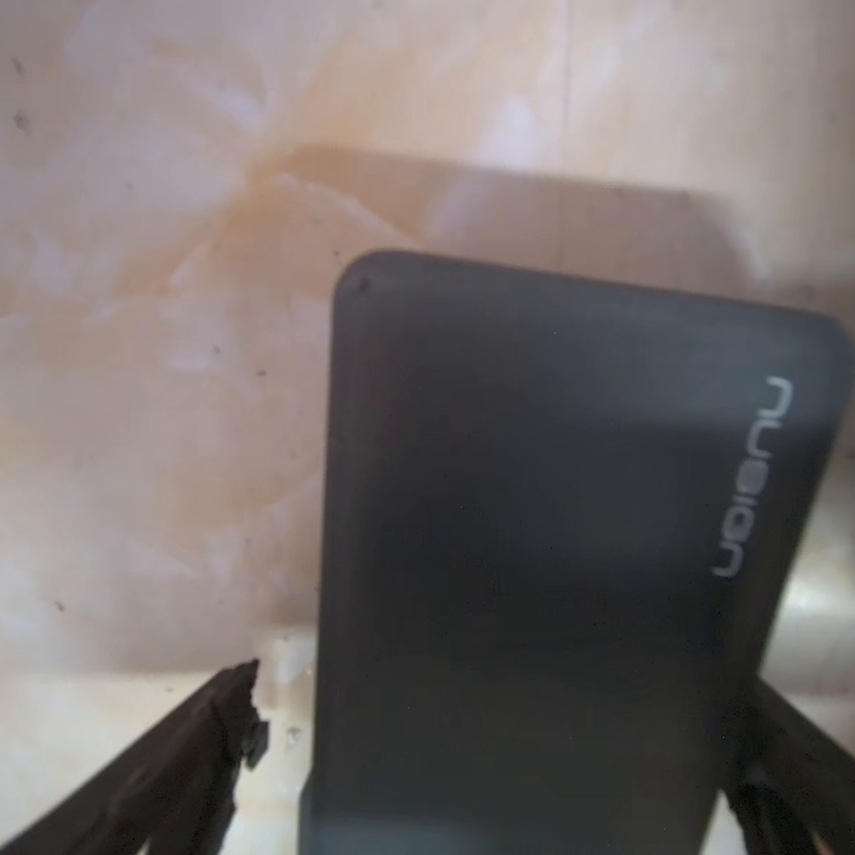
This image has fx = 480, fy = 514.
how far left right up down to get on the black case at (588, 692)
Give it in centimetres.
1.7 cm to the right and 2.0 cm up.

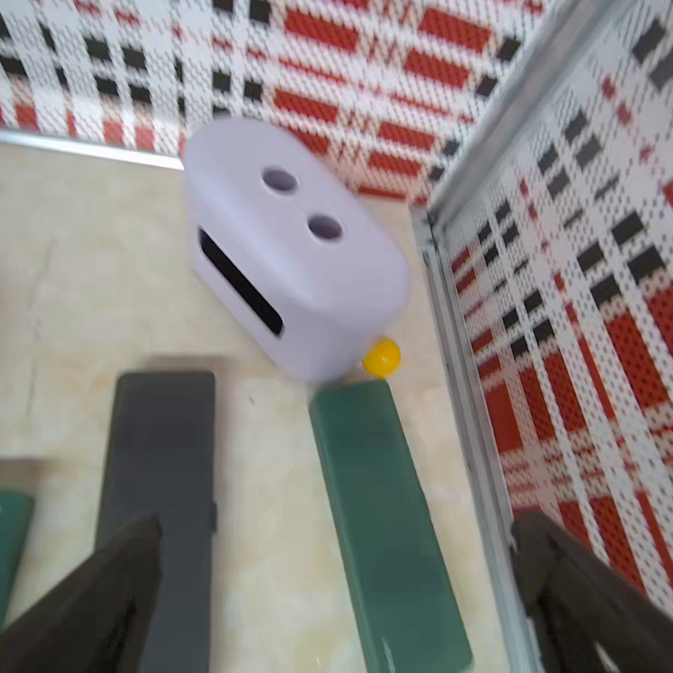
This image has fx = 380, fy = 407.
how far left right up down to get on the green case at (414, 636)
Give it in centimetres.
5.4 cm to the right and 20.0 cm down.

